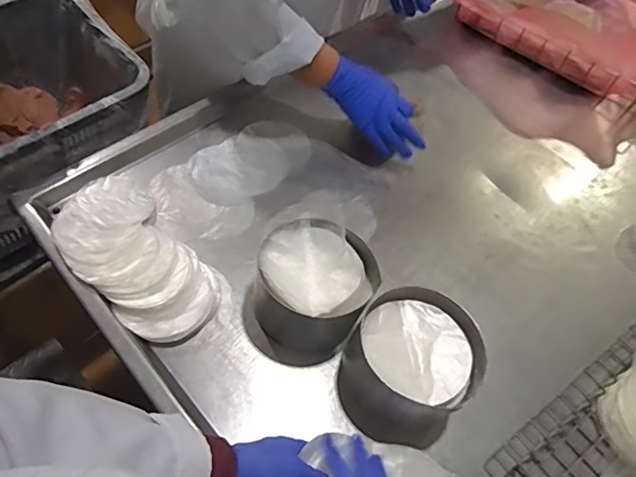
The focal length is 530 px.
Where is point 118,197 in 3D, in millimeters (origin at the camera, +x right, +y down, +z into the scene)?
(-310, -63, 778)

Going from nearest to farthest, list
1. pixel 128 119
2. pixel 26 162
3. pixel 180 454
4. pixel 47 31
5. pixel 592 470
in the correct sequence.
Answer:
pixel 180 454 → pixel 592 470 → pixel 26 162 → pixel 128 119 → pixel 47 31

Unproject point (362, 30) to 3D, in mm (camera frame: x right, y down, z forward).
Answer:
(81, -417, 1102)

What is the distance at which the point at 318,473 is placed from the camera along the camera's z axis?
0.587 meters

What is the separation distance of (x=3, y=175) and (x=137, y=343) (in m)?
0.370

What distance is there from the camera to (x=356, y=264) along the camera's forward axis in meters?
0.660

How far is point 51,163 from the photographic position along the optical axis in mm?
830

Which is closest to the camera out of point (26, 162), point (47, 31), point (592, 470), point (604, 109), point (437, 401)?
point (437, 401)

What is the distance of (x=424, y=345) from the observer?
25.41 inches

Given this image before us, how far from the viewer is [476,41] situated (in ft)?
3.804

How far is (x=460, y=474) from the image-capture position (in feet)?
2.161

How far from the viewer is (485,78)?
1141 mm

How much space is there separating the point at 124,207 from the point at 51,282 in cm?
93.2

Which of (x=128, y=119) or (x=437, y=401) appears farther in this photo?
(x=128, y=119)

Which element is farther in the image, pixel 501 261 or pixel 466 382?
pixel 501 261

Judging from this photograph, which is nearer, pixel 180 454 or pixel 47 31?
pixel 180 454

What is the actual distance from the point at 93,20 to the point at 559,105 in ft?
2.932

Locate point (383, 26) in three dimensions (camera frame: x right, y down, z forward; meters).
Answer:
(0.124, -0.433, 1.125)

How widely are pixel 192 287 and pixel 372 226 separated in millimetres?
299

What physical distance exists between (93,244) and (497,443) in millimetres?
578

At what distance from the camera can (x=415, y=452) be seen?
65.3 cm

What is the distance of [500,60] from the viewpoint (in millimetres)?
1155

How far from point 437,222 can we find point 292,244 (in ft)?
0.988
